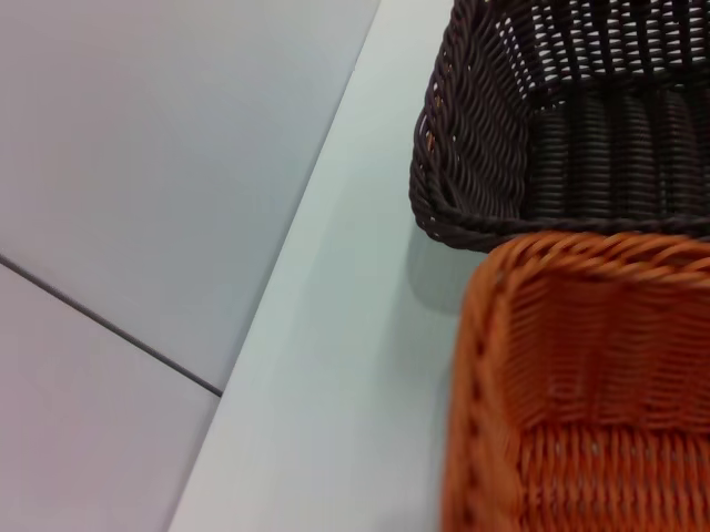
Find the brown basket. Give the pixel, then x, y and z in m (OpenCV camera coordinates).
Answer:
(472, 166), at (0.077, -0.063, 0.419)

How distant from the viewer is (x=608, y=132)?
0.48 m

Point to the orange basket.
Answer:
[488, 367]

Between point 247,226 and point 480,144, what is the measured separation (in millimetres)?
173

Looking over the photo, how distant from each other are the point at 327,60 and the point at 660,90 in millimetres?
257

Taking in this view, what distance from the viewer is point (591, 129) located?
1.584ft

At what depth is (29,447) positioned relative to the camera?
336 millimetres

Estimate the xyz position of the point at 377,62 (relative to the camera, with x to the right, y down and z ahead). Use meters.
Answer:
(0.027, -0.183, 0.601)

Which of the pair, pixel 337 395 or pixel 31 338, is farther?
pixel 337 395

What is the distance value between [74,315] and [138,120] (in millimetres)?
114

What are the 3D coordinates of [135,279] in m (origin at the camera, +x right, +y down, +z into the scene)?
(-0.122, 0.006, 0.392)

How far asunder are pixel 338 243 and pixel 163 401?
17.0cm

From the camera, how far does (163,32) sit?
1.295 ft

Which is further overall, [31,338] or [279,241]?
[279,241]

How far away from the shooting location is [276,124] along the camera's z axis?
19.98 inches

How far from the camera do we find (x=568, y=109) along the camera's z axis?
1.639 feet

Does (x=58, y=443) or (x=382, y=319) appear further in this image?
(x=382, y=319)

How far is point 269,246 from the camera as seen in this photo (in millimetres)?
512

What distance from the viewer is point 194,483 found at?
446 mm
